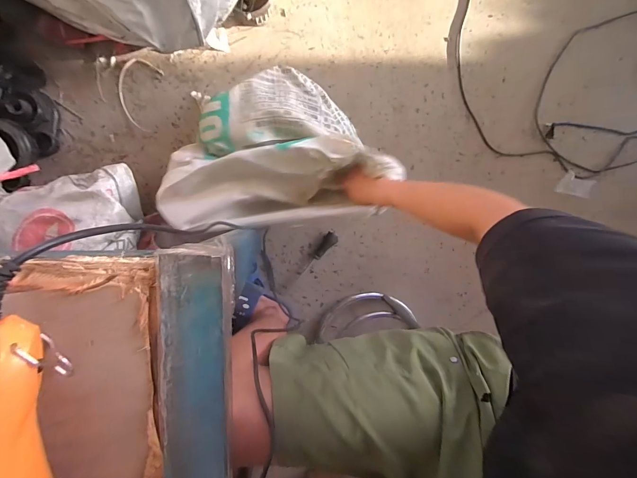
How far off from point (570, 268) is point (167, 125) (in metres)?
0.986

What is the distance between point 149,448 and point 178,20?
837 millimetres

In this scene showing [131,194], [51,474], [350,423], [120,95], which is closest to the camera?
[51,474]

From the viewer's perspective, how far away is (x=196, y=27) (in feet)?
2.404

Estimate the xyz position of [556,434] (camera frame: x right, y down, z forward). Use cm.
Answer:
(14.8, 12.2, 19.4)

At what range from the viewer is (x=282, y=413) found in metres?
0.361

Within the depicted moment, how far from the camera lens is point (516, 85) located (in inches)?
41.78

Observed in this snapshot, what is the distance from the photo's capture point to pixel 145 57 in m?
0.884

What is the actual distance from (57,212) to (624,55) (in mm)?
1814

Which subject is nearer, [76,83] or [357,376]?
[357,376]

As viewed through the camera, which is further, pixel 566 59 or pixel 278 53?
pixel 566 59

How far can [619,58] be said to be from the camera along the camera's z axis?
1138mm

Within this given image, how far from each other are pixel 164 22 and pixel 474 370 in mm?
920

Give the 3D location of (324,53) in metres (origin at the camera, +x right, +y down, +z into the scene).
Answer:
(0.018, -0.576, 0.964)

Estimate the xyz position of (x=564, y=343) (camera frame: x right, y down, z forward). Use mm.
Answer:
(152, 64, 192)

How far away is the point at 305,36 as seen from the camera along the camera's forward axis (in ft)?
3.105

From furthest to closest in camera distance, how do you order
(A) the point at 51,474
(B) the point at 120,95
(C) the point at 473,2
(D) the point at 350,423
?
(C) the point at 473,2 > (B) the point at 120,95 > (D) the point at 350,423 > (A) the point at 51,474

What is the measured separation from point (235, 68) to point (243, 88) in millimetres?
306

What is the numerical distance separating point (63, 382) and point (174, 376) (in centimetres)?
6.5

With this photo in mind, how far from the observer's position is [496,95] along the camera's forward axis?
106.4 cm

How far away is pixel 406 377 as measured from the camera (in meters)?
0.402

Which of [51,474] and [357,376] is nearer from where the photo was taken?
[51,474]

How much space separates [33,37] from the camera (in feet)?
2.725
